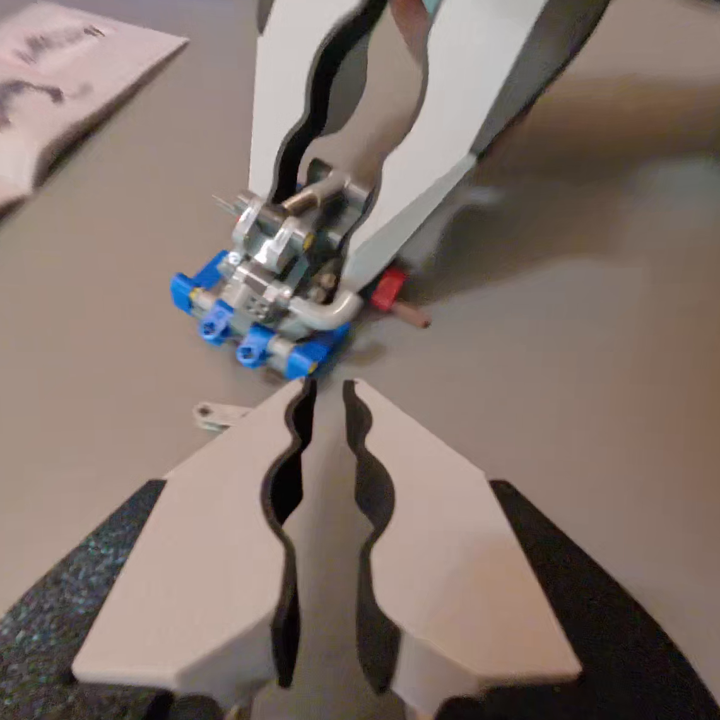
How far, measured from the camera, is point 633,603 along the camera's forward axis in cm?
7.1

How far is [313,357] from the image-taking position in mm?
180

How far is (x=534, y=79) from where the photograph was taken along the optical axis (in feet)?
0.50

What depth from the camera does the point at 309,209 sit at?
0.574 ft

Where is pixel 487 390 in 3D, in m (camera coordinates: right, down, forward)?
(0.046, 0.014, 0.192)

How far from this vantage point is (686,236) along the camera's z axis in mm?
237

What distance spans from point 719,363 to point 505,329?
7.9 cm

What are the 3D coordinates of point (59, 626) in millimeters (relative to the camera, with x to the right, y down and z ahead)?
(-41, 37, 62)

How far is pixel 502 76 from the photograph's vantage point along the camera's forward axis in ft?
0.51

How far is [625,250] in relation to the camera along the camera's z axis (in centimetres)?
23.2

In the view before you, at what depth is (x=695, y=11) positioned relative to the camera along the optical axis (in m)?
0.33

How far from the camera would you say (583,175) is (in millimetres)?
257

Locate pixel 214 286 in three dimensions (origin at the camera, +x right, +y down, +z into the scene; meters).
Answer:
(-0.054, -0.024, 0.190)
